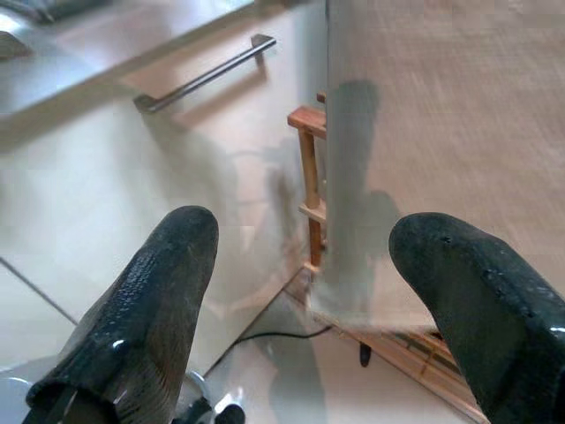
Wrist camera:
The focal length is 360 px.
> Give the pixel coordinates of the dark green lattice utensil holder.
I don't see the dark green lattice utensil holder anywhere in the frame.
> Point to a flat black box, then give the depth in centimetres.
I can't spot any flat black box.
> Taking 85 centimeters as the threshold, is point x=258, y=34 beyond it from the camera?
nope
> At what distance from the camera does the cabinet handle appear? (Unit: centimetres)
40.4 centimeters
